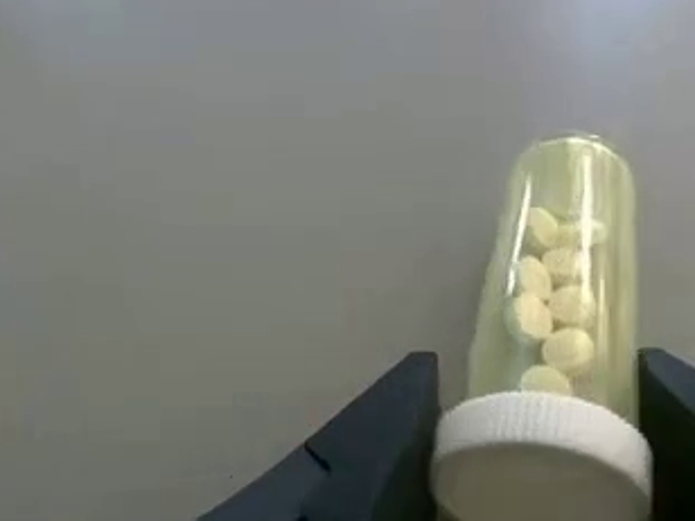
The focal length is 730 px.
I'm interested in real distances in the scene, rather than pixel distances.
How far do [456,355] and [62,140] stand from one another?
4.14 inches

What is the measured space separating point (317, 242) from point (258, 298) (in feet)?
0.050

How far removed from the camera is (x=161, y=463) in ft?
0.361

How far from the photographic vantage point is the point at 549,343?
0.091m

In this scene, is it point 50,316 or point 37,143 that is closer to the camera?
point 50,316

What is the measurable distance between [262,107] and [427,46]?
0.042 m

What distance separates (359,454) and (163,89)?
0.128 meters

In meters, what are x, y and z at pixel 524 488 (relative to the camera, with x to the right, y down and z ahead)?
(0.020, 0.026, 0.081)

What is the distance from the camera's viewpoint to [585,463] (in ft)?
0.249

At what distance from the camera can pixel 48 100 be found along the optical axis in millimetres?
183

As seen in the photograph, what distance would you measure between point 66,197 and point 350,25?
7.9 centimetres

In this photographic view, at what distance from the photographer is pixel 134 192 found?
154 millimetres

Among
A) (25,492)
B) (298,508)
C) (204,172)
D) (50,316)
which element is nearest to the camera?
(298,508)

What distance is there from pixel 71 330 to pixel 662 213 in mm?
104

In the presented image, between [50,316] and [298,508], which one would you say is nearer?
[298,508]

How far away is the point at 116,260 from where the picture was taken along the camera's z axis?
0.141 meters

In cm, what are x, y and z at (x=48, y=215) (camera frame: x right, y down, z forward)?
(-5.7, -0.9, 15.4)

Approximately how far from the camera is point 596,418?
0.253 feet

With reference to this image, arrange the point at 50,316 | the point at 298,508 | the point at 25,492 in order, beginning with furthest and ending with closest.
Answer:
the point at 50,316 → the point at 25,492 → the point at 298,508

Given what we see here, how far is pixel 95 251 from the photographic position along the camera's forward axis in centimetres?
14.4

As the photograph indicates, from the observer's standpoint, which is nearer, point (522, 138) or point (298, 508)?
point (298, 508)

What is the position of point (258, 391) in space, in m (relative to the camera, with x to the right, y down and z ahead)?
(-0.013, 0.020, 0.115)

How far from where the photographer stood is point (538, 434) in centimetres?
7.6
